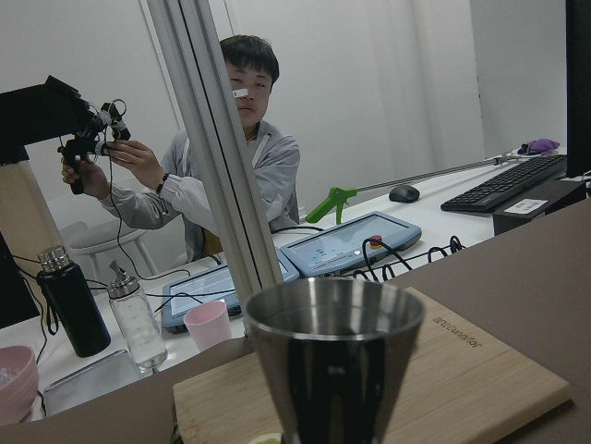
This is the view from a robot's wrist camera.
Between the spot at pixel [517, 183] and the spot at pixel [283, 33], what's closest to the camera?
A: the spot at pixel [517, 183] B: the spot at pixel [283, 33]
-> A
Depth ordering question: the spot at pixel [229, 413] in front of the spot at pixel [333, 77] relative to the camera?
A: Yes B: No
-> A
I'm trying to figure out if the spot at pixel [482, 253] or the spot at pixel [123, 27] is closer to the camera. Which?
A: the spot at pixel [123, 27] B: the spot at pixel [482, 253]
-> B
